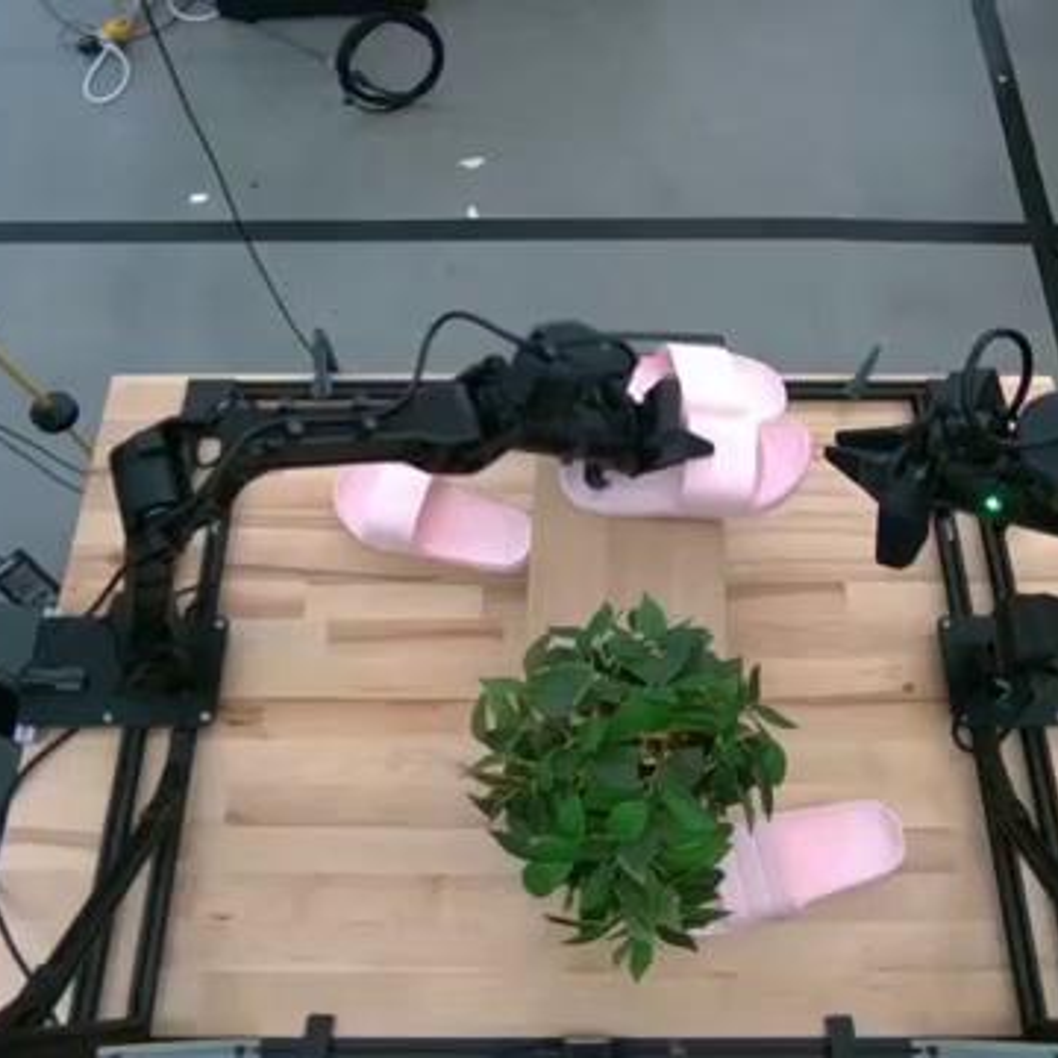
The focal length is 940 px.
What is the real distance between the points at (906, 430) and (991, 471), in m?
0.09
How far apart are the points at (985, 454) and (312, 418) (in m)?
0.50
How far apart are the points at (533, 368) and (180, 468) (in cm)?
28.8
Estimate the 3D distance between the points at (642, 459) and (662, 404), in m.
0.11
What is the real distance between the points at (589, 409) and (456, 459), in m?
0.13
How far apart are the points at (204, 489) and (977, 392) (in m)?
0.56
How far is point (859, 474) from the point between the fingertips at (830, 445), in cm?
4.2
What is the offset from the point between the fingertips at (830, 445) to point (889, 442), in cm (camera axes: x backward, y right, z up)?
1.6, 4.3, 0.1
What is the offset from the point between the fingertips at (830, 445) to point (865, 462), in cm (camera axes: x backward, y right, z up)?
4.2, 1.6, -1.7
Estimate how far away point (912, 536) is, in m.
0.66
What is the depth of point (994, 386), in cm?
66.6
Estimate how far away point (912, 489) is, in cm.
65.3
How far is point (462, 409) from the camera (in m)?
0.80
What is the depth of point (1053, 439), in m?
0.59
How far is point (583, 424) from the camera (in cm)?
84.0
